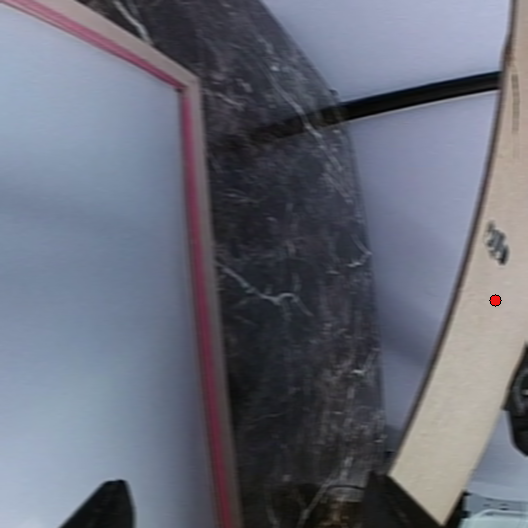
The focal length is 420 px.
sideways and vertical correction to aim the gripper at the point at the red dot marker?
102 mm to the right, 17 mm up
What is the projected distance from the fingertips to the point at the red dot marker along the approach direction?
approx. 71 mm
